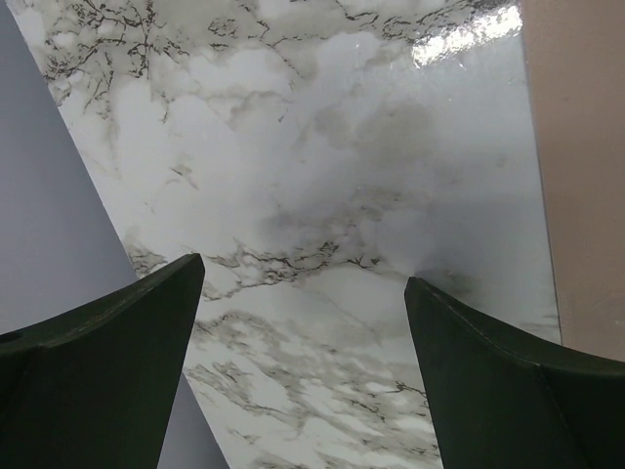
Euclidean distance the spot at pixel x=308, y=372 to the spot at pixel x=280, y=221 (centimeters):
9.0
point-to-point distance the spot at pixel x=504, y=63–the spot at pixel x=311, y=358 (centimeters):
15.9
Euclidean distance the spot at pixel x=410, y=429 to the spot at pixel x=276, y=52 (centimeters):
18.1
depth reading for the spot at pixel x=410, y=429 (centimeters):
18.8
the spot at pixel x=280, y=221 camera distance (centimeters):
17.4
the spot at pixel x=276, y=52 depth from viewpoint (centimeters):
14.0
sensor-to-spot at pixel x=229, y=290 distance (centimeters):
21.5
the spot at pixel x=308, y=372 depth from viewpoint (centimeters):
21.1
